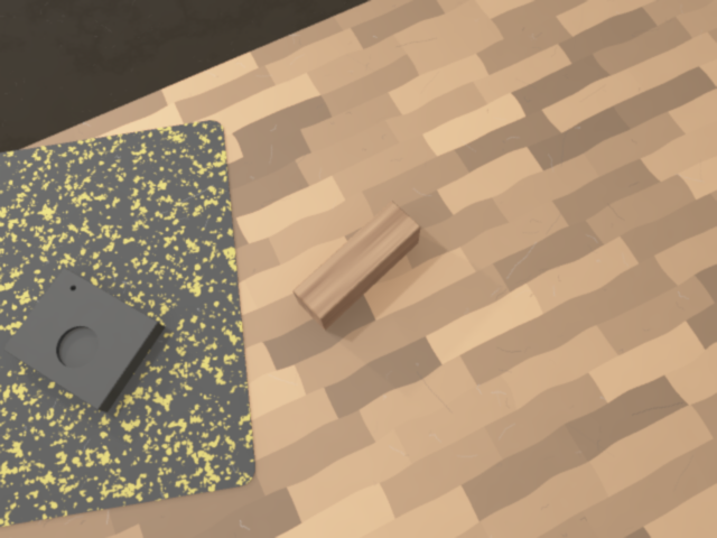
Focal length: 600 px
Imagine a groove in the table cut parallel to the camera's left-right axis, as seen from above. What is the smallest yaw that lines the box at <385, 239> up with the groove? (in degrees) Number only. 44
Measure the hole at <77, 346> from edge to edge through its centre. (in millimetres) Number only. 28
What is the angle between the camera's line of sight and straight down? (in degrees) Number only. 20
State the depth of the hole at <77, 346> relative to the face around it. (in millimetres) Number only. 4
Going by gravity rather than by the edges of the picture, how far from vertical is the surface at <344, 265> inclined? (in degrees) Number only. 90
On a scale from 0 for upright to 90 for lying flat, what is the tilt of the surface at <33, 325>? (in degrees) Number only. 90
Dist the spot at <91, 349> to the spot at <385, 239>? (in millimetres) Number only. 206
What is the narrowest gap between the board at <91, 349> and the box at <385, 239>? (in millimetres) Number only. 91
